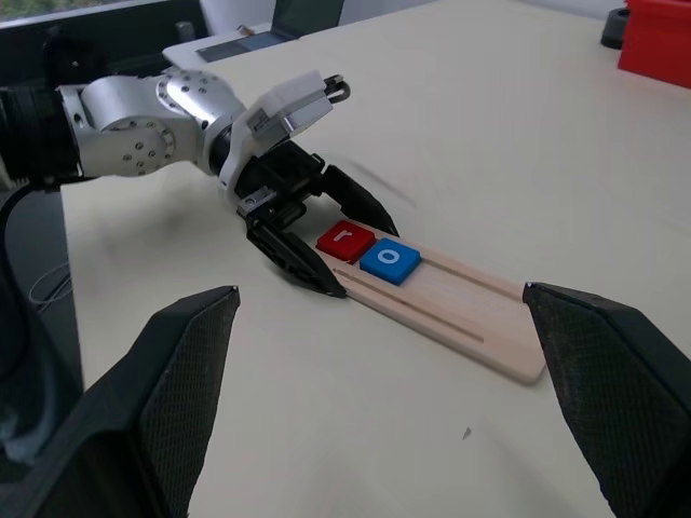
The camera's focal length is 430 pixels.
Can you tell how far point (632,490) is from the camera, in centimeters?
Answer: 6.6cm
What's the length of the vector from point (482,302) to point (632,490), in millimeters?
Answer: 202mm
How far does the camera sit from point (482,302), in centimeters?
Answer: 26.4cm
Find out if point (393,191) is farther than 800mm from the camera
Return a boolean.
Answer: false
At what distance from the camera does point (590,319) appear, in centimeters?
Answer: 7.7cm
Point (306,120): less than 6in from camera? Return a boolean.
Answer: false
